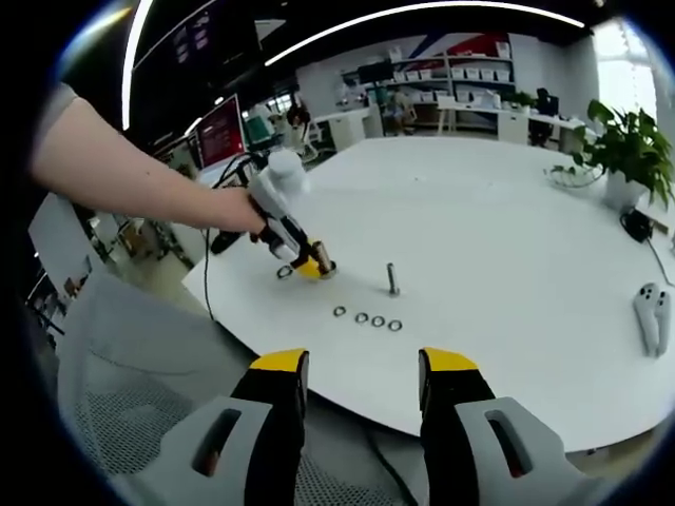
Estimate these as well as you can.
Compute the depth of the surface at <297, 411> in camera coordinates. 65 mm.
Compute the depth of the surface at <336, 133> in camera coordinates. 3296 mm.
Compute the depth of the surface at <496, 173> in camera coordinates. 571 mm.
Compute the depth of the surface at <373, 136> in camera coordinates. 3751 mm.
